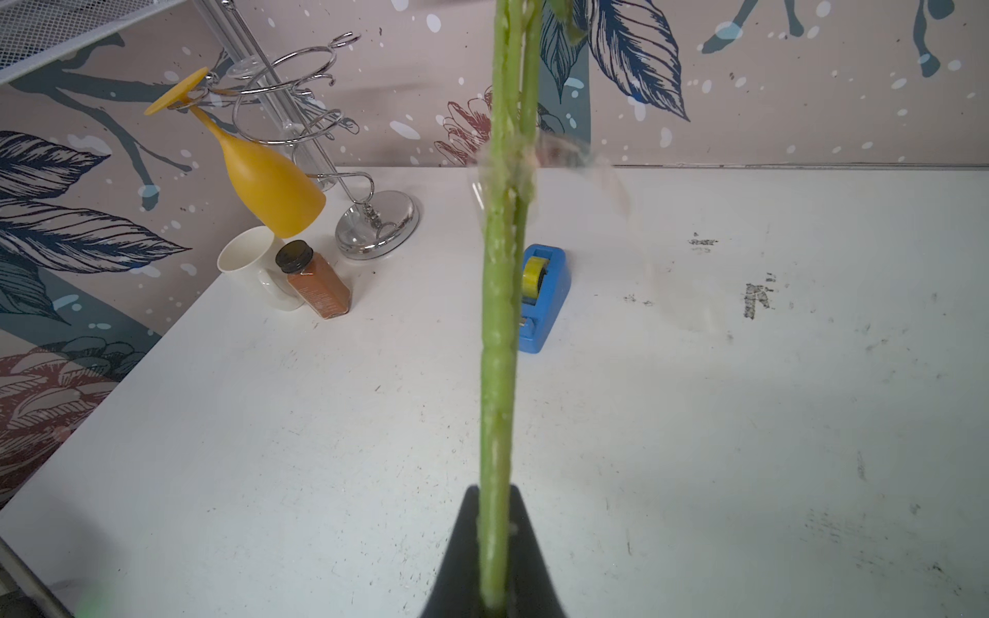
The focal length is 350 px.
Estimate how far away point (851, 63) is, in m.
0.407
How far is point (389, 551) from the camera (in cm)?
31.4
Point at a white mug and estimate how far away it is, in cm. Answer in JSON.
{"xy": [273, 292], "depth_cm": 47.1}
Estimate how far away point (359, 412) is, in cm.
40.4
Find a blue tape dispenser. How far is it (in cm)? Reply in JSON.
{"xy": [544, 260], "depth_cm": 39.3}
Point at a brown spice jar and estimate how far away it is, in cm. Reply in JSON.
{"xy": [314, 279], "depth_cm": 44.5}
